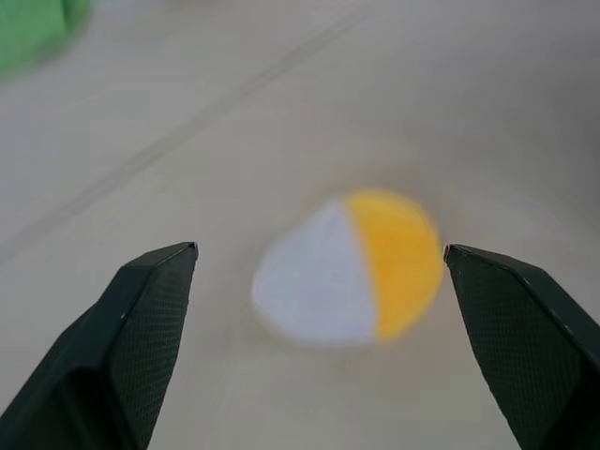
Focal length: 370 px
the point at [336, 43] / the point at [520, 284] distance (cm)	24.6
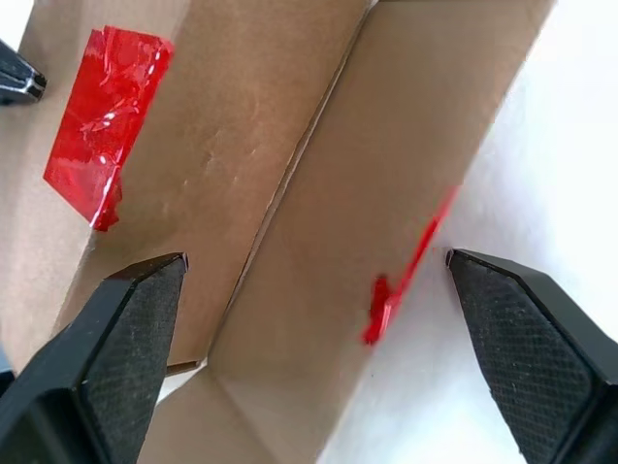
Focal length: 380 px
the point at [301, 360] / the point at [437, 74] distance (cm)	9.1
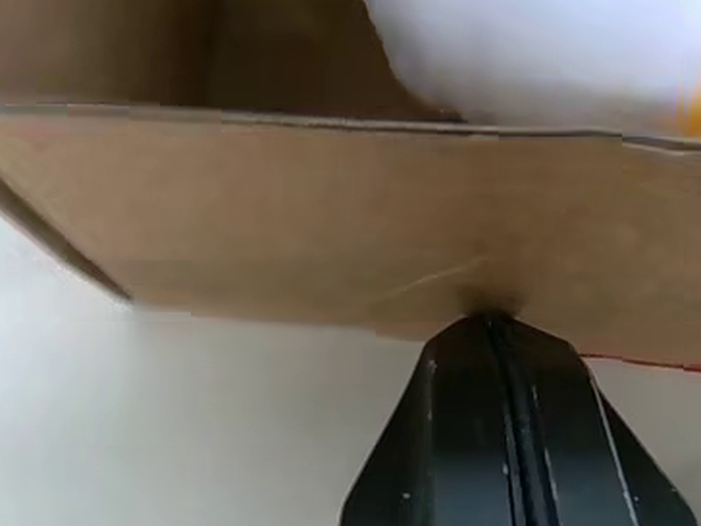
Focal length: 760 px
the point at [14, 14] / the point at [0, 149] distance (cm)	1.5
